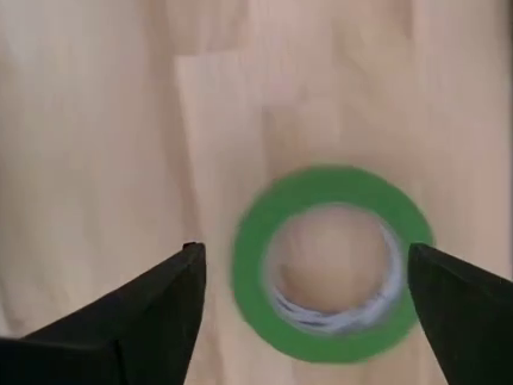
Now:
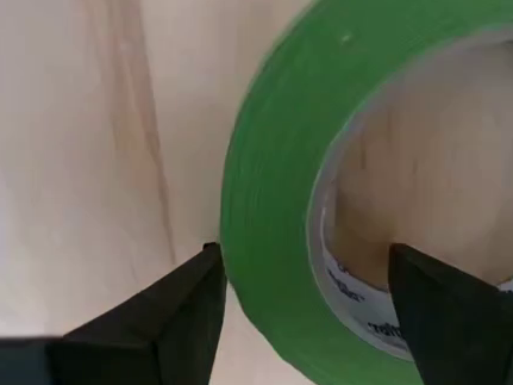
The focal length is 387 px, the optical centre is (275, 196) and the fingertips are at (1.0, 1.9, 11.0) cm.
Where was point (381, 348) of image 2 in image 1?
[307, 332]
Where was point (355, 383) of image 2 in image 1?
[296, 350]
